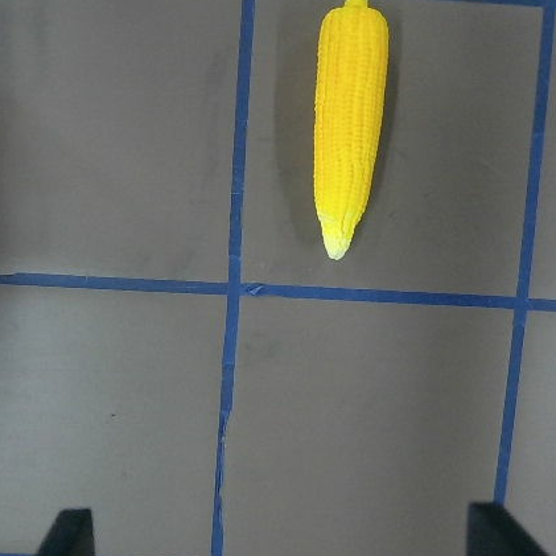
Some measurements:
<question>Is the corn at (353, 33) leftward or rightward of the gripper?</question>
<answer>right</answer>
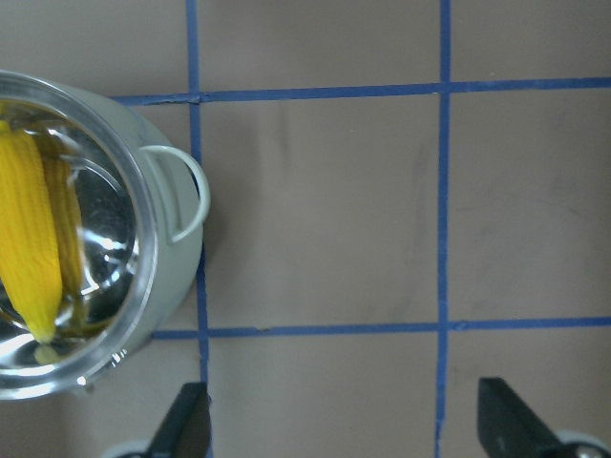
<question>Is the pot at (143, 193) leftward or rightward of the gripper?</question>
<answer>left</answer>
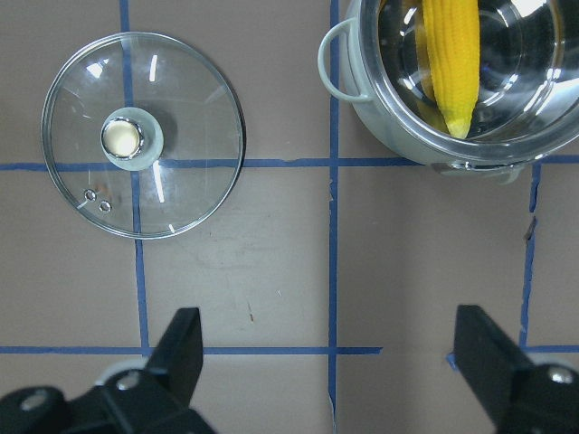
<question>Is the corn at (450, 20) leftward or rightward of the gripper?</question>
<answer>right</answer>
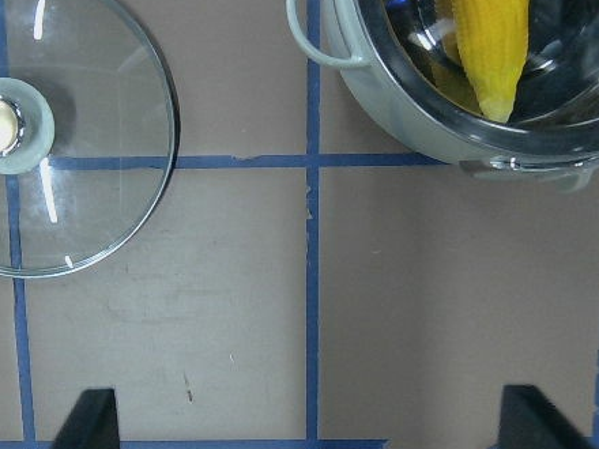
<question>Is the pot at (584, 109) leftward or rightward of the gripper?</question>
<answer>right</answer>
